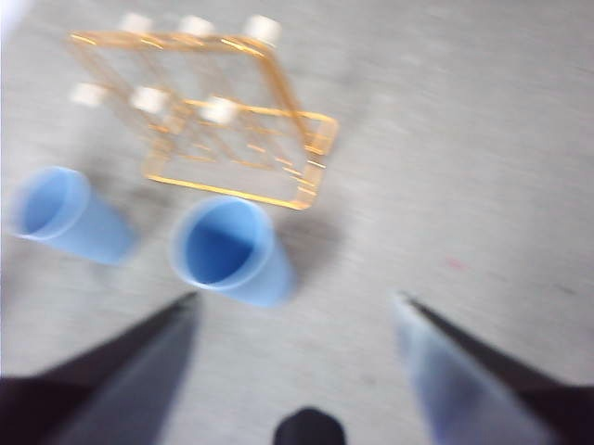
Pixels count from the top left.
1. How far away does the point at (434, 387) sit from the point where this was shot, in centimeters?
10.5cm
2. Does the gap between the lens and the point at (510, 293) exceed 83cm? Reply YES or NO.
NO
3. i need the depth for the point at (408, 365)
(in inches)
4.7in
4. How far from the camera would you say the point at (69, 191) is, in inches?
18.5in
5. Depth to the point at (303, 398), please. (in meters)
0.377m
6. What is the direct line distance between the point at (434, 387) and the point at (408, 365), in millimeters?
16mm
